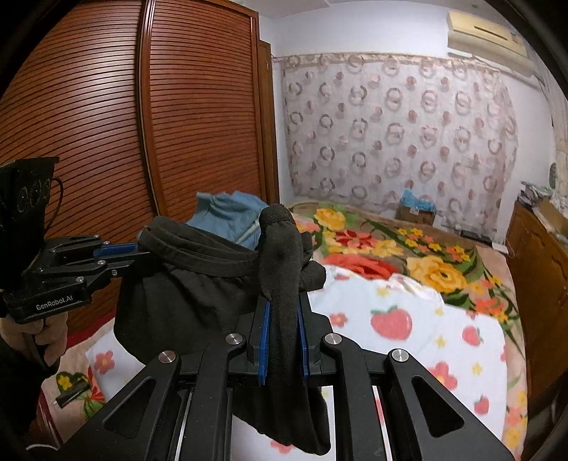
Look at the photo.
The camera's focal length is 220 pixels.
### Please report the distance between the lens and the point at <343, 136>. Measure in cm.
178.8 cm.

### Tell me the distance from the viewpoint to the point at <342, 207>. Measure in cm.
142.4 cm.

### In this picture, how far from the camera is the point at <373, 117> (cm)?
155.8 cm.

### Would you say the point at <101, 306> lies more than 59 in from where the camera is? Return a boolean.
False

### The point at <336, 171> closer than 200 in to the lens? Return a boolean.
True

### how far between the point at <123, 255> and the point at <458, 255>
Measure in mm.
1305 mm.

